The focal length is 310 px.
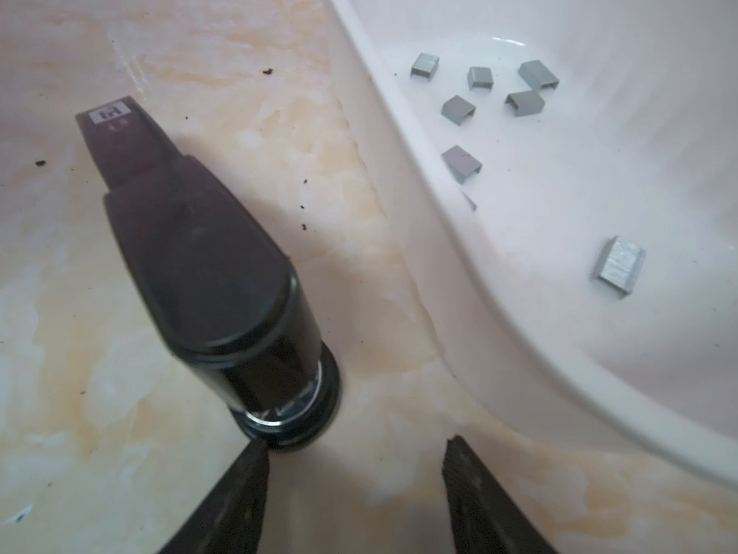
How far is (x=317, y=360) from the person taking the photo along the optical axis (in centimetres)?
7.3

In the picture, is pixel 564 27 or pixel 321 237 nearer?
pixel 321 237

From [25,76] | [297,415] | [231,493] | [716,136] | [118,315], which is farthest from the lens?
[25,76]

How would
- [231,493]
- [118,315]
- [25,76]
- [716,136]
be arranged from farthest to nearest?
[25,76] → [716,136] → [118,315] → [231,493]

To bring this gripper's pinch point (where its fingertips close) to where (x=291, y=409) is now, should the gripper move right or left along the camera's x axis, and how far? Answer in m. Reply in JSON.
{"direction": "left", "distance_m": 0.019}

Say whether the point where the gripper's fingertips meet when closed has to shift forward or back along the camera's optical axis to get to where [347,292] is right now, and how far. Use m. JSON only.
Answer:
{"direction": "forward", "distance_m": 0.034}

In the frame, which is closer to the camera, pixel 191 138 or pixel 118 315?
pixel 118 315

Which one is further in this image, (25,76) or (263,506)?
(25,76)

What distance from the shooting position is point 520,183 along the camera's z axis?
0.158 m

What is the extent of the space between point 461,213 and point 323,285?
7.8 centimetres

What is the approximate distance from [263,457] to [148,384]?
0.053m

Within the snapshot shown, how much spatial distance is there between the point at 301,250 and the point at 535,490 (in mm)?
116

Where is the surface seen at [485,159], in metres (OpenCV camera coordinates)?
(0.061, -0.058, 0.165)

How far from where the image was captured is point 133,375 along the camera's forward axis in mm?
107

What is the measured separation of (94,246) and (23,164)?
73 millimetres

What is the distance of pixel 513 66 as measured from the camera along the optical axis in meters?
0.211

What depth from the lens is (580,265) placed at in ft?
0.450

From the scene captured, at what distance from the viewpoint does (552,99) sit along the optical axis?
193 millimetres

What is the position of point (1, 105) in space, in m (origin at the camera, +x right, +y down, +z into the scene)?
(-0.215, -0.094, 0.171)

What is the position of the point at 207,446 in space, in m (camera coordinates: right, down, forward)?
(-0.053, 0.051, 0.098)

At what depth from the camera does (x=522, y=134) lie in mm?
177

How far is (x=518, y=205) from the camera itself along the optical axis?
0.496 feet

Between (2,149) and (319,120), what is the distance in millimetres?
169

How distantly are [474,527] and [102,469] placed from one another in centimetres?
11.1

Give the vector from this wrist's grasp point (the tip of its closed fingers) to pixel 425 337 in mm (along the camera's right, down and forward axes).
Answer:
(27, -29, 27)

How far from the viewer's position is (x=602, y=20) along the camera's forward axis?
6.99 inches

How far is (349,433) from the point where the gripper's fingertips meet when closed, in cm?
0.9
